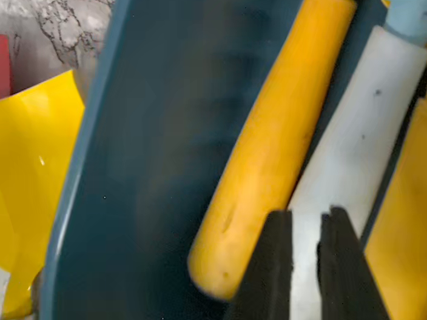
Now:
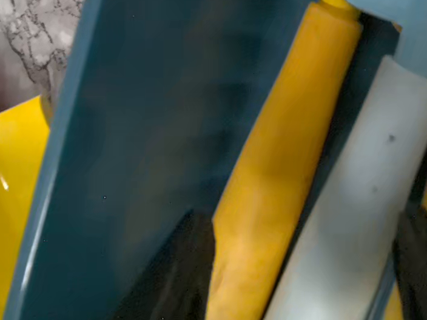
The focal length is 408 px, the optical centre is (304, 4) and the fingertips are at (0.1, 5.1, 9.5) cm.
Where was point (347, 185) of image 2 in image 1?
[340, 134]
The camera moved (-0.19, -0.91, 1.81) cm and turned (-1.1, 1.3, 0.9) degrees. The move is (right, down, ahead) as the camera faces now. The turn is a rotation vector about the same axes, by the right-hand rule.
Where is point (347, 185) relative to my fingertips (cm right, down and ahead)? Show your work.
Same point in image 1: (340, 134)
Lens distortion: small
Corrected for the turn = (340, 134) rotated by (1.1, -1.3, -0.9) degrees = (332, 125)
Disparity in y = 125 - 185 = -60 px
Pixels from centre = 125 - 4 = 121 px
Depth = (focal length * move down - pixels from centre * move ahead) / disparity = (408 * (-0.91) - 121 * 1.81) / (-60) = (-371.28 - 219.01) / (-60) = -590.29 / (-60) = 9.8 cm
Right of the camera ≈ 1.1 cm
Down from the camera ≈ 4.1 cm
From the fingertips = (right, down, depth) - fingertips = (1.1, 4.1, 9.8) - (0.1, 5.1, 9.5) = (1.0, -1.0, 0.3) cm
Between the fingers? maybe
